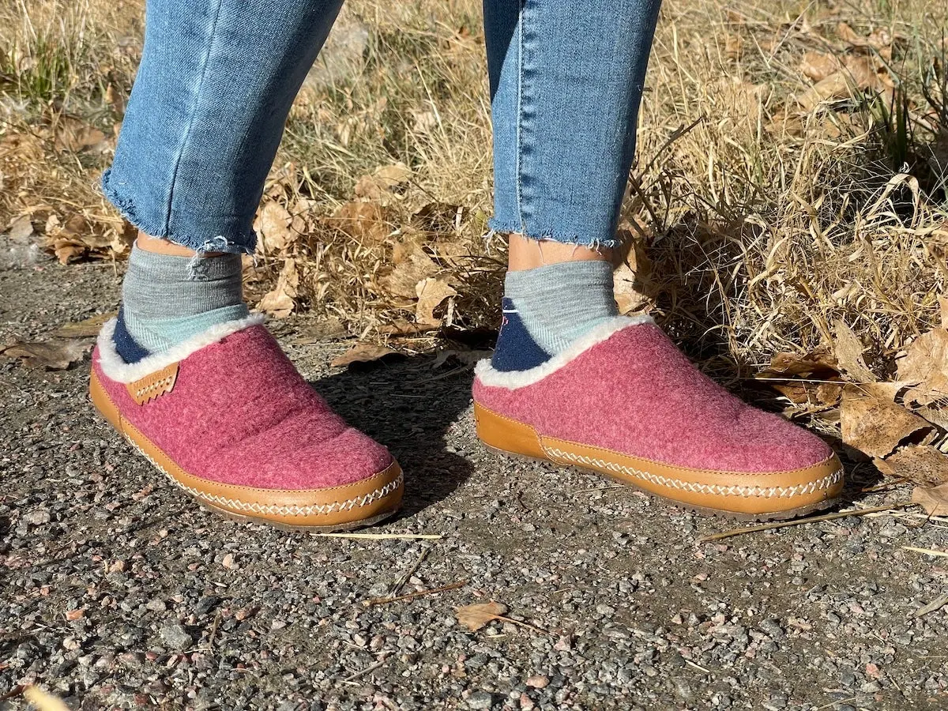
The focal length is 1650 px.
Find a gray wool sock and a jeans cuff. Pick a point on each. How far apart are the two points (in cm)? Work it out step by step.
Gray wool sock: pixel (178, 295), depth ~ 114.0 cm
Jeans cuff: pixel (179, 238), depth ~ 109.5 cm
Gap across the image ~ 3.7 cm
Depth gap = 114.0 - 109.5 = 4.5 cm
Distance = sqrt(gap across the image**2 + depth gap**2) = sqrt(3.7**2 + 4.5**2) = 5.8 cm
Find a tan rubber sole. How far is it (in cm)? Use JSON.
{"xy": [539, 445], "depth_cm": 119.8}
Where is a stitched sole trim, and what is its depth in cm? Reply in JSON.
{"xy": [673, 479], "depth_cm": 112.4}
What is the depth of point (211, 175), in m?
1.074
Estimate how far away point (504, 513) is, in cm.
114.1
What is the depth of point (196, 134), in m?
1.060
